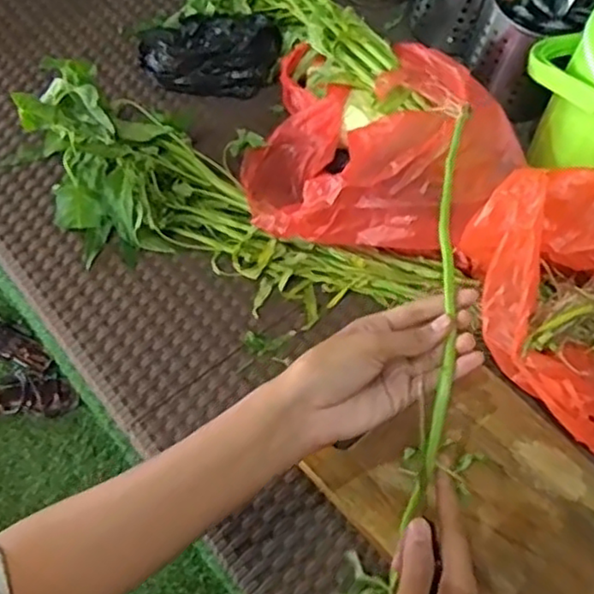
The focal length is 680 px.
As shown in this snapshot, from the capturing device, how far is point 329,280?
706 mm

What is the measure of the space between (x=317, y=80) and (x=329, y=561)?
491 mm

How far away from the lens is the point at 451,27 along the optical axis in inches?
34.34

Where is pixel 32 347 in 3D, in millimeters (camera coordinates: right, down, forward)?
(-589, 113, 1507)

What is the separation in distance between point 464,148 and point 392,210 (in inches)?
3.60

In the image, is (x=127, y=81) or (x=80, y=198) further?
(x=127, y=81)

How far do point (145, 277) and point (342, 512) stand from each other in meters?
0.305

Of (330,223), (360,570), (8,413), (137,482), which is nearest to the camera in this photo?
(137,482)

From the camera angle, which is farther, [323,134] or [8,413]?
[8,413]

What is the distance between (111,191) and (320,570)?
0.407 metres

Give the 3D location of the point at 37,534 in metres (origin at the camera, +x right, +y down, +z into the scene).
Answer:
(-0.158, 0.145, 0.413)

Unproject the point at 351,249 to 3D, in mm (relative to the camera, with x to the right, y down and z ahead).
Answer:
(56, -49, 703)

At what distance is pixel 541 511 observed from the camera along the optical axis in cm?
60.6

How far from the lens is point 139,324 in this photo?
67.4cm

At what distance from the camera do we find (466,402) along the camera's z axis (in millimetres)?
643

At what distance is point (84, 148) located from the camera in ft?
2.286

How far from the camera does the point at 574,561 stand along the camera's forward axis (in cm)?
58.7

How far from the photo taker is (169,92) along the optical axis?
0.818m

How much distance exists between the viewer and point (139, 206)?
0.671 meters

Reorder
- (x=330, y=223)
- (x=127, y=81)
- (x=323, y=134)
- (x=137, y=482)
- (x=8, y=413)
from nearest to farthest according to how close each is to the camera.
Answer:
(x=137, y=482) < (x=330, y=223) < (x=323, y=134) < (x=127, y=81) < (x=8, y=413)

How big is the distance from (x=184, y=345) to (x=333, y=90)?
315mm

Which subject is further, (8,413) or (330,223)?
(8,413)

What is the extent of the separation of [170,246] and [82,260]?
91mm
